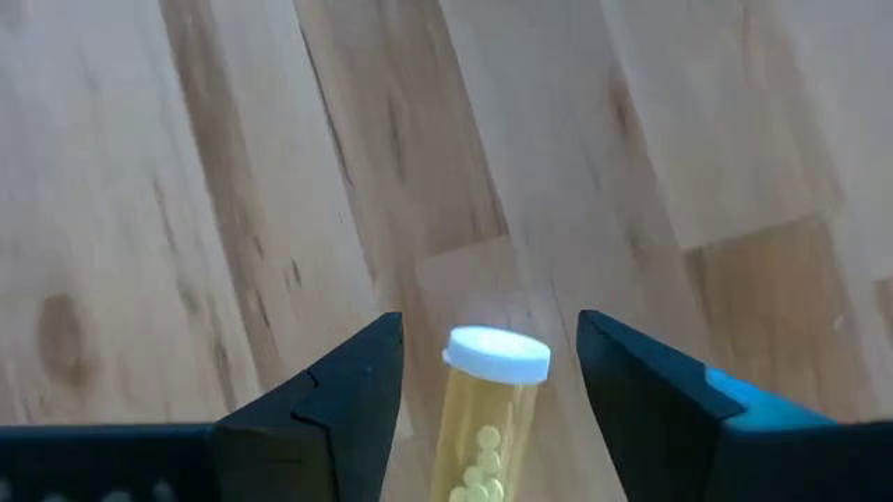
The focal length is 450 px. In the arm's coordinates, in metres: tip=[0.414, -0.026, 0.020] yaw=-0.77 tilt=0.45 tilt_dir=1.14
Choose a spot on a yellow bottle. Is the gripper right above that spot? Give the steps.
Yellow bottle: pixel (486, 405)
Where the gripper would land: (504, 319)
Offset right in the image ≈ -0.005 m
Offset up in the image ≈ -0.023 m
Image right, in the arm's axes = (cos(yaw), sin(yaw)) = (cos(-0.77), sin(-0.77)) = (0.718, -0.696)
Image up, in the arm's axes = (-sin(yaw), cos(yaw)) = (0.696, 0.718)
Move = offset right × image right + offset up × image up = -0.005 × (0.718, -0.696) + (-0.023) × (0.696, 0.718) = (-0.020, -0.013) m
New position = tip + move = (0.414, -0.026) + (-0.020, -0.013) = (0.394, -0.039) m
Length of the move = √((-0.020)² + (-0.013)²) = 0.024 m
Lined up (within 0.02 m)? 0.024 ≥ 0.02, so no
